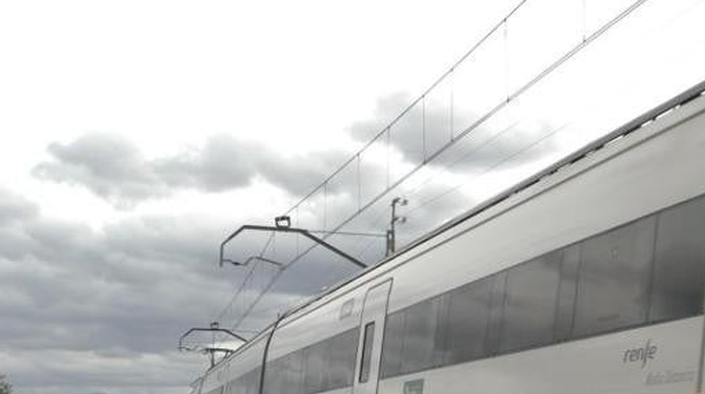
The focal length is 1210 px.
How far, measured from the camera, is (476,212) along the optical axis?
530 inches

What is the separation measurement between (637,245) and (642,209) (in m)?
0.30

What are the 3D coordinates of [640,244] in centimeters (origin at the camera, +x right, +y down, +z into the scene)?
(209, 33, 868)

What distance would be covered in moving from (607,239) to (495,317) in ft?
7.54

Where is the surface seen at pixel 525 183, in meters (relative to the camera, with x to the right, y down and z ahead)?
(1.71, -0.14, 11.95)

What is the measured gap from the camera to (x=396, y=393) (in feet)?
47.4

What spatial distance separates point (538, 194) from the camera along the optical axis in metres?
11.3

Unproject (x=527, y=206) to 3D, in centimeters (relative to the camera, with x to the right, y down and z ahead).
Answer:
(167, 8, 1154)

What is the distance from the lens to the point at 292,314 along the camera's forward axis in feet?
78.8

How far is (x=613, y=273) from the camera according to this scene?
9.03 m

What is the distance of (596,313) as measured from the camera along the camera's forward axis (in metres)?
9.16

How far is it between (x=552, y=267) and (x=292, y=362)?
12.3 m

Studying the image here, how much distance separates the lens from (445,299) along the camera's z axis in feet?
43.2

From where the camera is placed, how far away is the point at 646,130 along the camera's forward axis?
9186 mm

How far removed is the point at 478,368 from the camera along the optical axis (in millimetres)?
11487
